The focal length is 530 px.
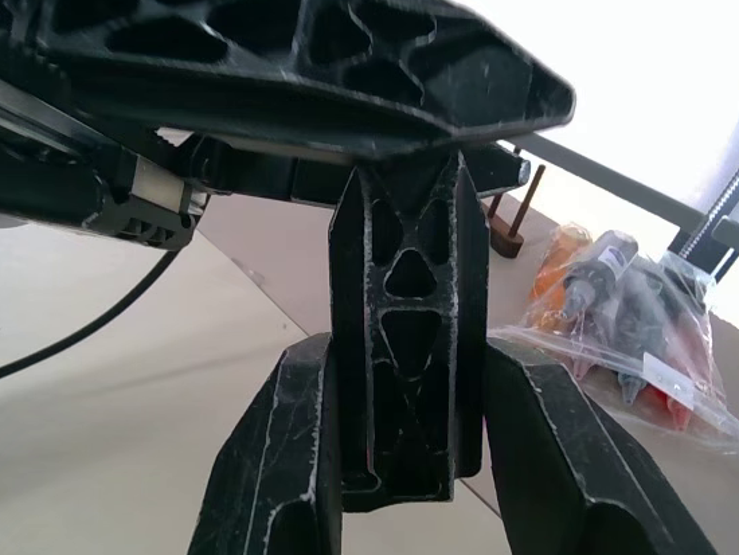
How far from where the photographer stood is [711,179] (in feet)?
2.330

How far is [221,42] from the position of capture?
0.063 meters

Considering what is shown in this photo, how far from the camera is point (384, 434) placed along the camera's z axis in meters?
0.088

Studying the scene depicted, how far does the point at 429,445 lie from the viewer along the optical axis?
0.288ft

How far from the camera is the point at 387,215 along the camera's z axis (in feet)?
0.274

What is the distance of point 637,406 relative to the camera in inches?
15.69

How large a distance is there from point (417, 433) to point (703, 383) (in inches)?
15.57

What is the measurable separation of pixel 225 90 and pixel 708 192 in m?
0.813

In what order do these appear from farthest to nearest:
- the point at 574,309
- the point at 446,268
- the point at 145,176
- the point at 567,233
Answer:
1. the point at 567,233
2. the point at 574,309
3. the point at 145,176
4. the point at 446,268

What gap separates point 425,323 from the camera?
85 millimetres

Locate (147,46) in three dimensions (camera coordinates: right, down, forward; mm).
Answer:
(-27, -28, 64)

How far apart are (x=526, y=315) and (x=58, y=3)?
1.426 ft

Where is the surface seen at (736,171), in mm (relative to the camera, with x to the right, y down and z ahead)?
(487, -140, 694)

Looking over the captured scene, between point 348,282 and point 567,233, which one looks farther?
point 567,233

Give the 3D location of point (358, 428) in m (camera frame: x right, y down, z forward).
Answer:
(-0.002, 0.025, 0.088)

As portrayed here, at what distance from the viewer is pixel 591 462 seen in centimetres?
6.1

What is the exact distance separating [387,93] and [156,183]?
7.0 cm

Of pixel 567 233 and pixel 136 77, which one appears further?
pixel 567 233

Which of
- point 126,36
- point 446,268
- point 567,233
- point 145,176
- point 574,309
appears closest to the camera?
point 126,36

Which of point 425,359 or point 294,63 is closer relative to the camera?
point 294,63

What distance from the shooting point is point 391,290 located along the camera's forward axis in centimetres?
8.6

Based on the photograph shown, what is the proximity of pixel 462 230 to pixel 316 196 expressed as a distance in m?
0.071
